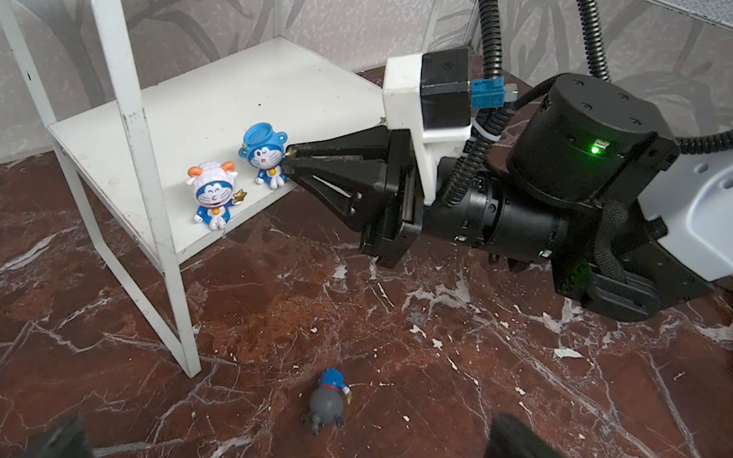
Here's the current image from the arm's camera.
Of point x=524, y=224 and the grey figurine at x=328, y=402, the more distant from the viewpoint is the grey figurine at x=328, y=402.
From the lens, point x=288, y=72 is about 438 millimetres away.
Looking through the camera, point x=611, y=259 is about 303 millimetres away.
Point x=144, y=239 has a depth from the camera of 264 millimetres.
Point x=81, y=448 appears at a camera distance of 84 millimetres.
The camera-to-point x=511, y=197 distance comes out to 305 millimetres.
